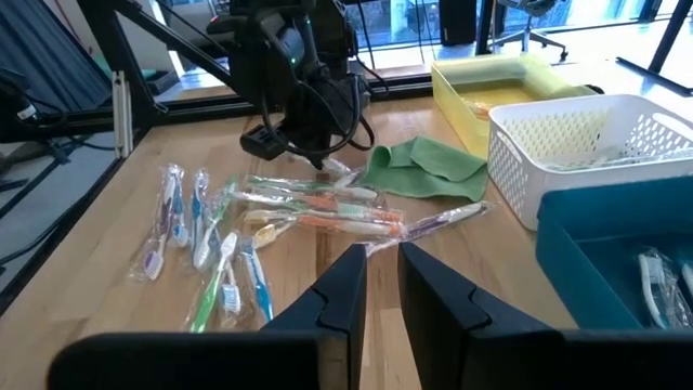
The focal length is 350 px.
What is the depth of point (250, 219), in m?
0.430
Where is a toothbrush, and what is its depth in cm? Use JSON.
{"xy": [155, 256], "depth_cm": 38.3}
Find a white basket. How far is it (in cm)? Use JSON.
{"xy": [574, 133], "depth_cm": 45.3}
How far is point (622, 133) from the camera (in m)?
0.444
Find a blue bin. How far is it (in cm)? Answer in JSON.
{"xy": [600, 221], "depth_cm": 34.9}
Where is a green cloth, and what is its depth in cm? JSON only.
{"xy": [419, 168], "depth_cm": 47.7}
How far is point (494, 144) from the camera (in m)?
0.421
